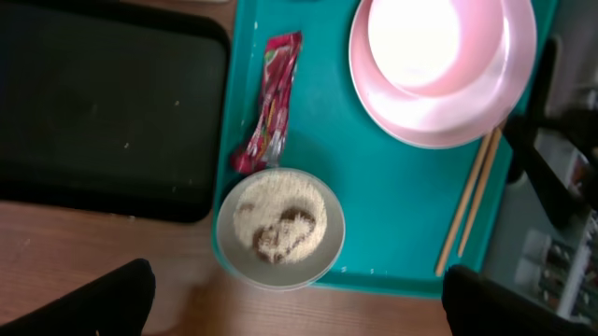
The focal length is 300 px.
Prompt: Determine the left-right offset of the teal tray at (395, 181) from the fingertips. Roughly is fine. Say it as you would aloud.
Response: eleven centimetres right

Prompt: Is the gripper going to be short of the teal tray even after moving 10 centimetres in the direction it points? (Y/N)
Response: Y

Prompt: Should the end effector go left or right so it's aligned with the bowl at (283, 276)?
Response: left

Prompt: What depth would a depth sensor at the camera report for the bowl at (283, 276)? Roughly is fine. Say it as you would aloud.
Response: thirty-one centimetres

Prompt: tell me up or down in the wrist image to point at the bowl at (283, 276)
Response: down

